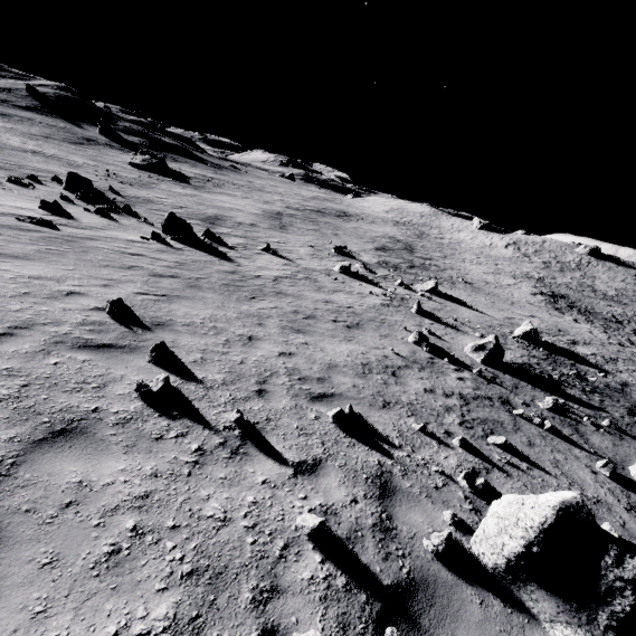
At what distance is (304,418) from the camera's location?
616cm

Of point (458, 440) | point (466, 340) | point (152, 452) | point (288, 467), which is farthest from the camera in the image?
point (466, 340)

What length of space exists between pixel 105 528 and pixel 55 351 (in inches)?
142

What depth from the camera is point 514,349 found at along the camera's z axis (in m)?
18.2

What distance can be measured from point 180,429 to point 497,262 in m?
60.7

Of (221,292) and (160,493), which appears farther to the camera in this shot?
(221,292)

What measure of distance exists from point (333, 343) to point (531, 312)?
87.1 ft

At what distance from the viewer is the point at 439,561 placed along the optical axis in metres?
4.05

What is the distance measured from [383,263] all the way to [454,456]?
2759 cm

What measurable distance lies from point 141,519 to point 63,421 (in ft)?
5.70

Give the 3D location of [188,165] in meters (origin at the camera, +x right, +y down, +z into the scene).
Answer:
(-27.85, -32.56, 78.36)

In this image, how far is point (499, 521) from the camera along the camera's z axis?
13.4 feet

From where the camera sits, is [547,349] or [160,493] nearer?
[160,493]

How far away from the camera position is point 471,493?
5.66 m

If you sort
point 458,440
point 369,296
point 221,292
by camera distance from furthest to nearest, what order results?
point 369,296, point 221,292, point 458,440

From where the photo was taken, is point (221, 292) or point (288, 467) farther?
point (221, 292)

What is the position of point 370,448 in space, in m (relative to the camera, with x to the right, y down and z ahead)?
(0.88, 2.20, 5.92)

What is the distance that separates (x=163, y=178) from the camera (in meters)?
50.9

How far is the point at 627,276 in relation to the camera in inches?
2452

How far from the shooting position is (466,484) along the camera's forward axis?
5.73 m

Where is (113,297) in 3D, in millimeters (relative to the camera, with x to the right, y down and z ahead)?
(-4962, -477, 8743)

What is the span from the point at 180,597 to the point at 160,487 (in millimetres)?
1201

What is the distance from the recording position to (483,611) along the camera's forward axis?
11.9 feet
